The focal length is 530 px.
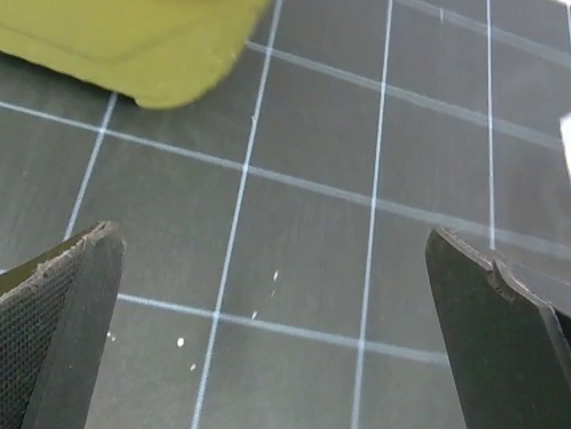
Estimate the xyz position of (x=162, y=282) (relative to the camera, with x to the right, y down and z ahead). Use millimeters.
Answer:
(-80, 43, 342)

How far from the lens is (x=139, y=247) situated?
344 mm

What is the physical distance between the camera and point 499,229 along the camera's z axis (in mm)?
437

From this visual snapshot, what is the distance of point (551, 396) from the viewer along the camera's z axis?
0.280ft

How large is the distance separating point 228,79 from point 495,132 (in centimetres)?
24.6

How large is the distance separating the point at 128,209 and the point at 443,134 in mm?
270

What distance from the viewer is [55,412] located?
0.354ft

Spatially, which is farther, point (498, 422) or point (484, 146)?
point (484, 146)

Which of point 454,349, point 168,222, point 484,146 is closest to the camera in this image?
point 454,349

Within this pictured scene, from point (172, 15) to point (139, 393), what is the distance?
218mm

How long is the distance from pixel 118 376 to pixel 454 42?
0.407 meters

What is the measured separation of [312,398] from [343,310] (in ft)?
0.205

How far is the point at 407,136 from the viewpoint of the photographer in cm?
43.8

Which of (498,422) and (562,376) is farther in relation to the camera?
(498,422)

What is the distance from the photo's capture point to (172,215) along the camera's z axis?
0.357 metres

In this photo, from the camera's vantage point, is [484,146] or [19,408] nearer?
[19,408]

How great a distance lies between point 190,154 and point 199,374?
0.149 meters

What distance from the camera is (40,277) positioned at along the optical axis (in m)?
0.105

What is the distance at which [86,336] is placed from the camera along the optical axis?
0.124 meters

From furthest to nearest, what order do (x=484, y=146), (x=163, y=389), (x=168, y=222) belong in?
(x=484, y=146) → (x=168, y=222) → (x=163, y=389)

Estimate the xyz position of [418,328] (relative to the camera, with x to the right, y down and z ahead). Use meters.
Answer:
(0.097, 0.082, 0.387)

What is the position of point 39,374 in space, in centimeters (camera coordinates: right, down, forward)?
(-4.7, 3.0, 10.1)

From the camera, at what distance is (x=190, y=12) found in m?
0.258
